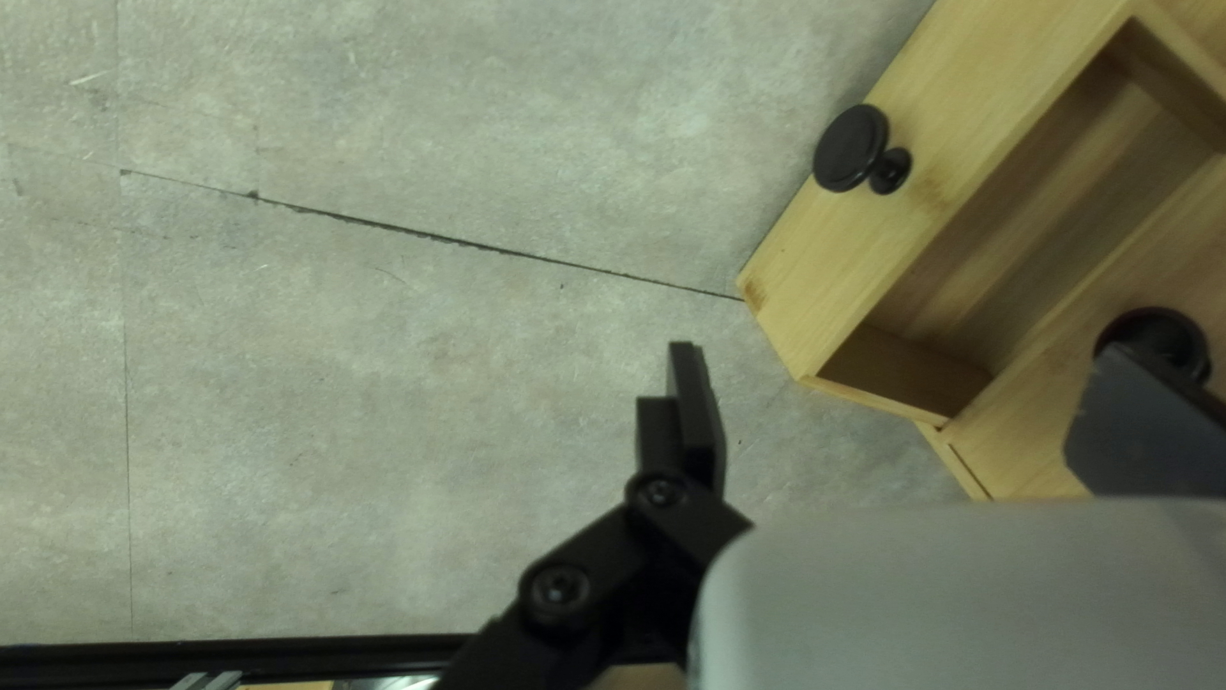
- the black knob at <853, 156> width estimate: 1 inch
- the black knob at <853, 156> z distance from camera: 9 inches
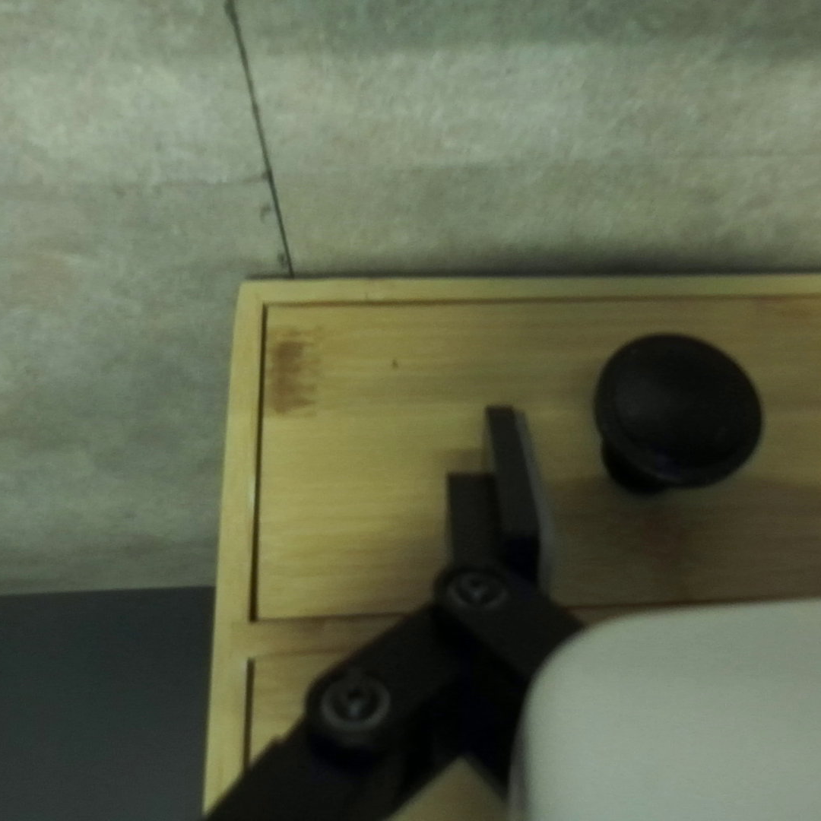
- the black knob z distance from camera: 6 inches
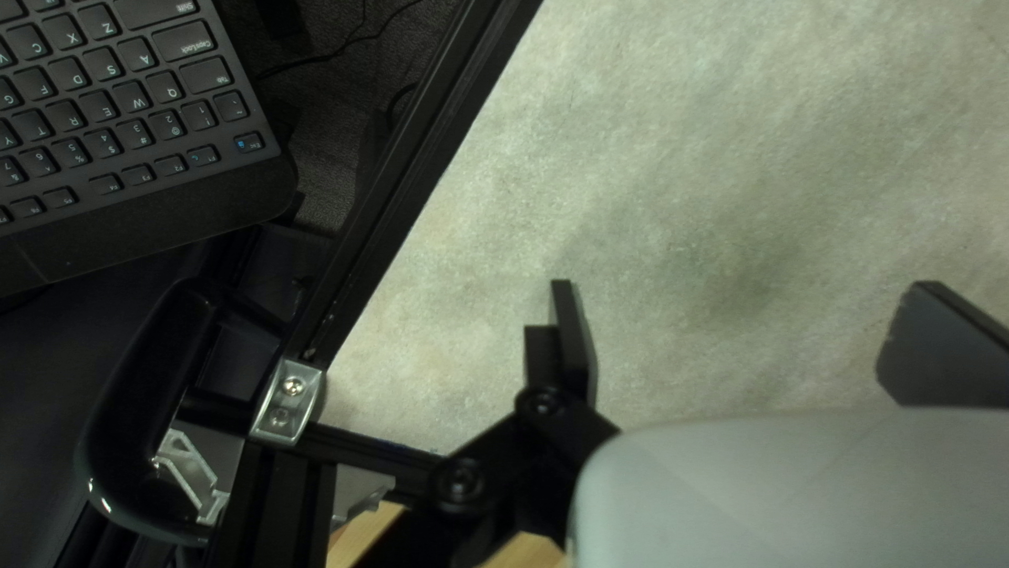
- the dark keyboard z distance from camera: 12 inches
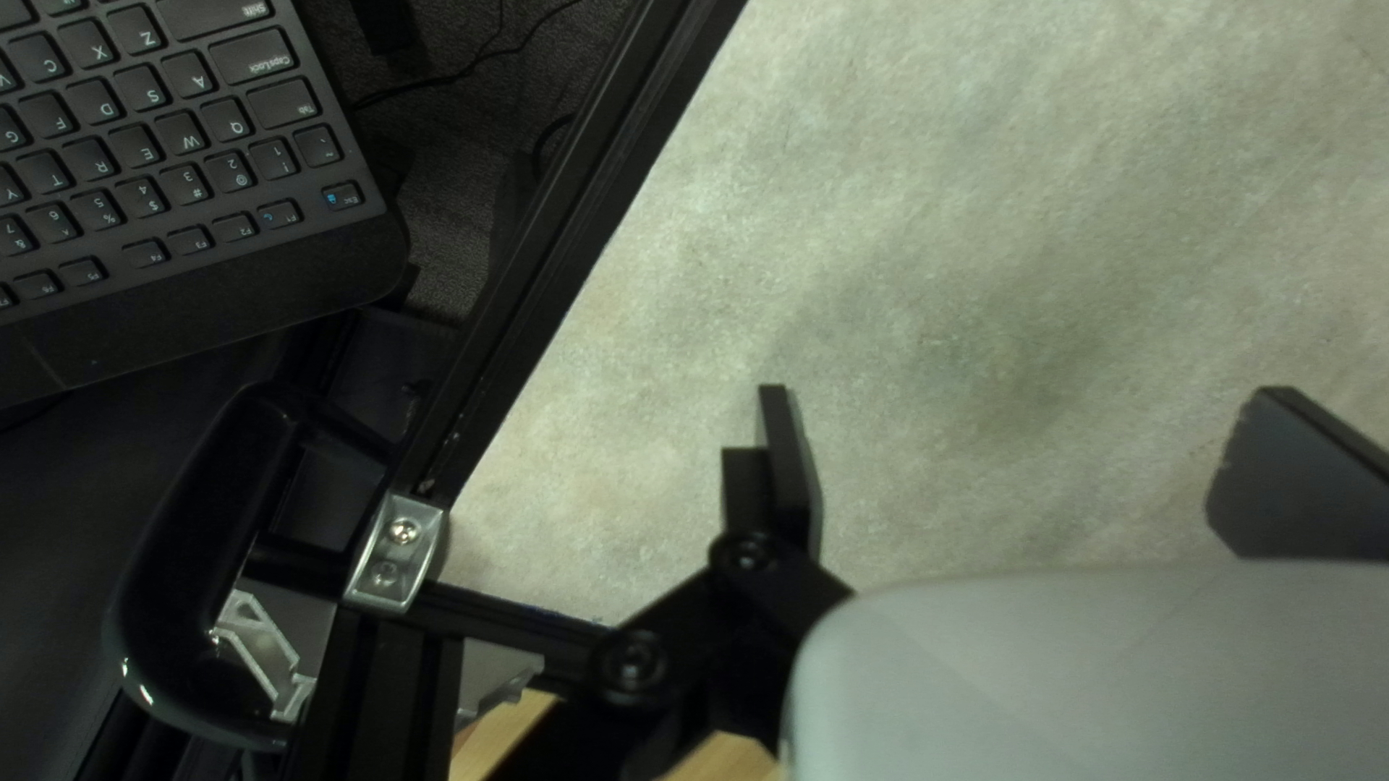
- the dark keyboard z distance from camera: 12 inches
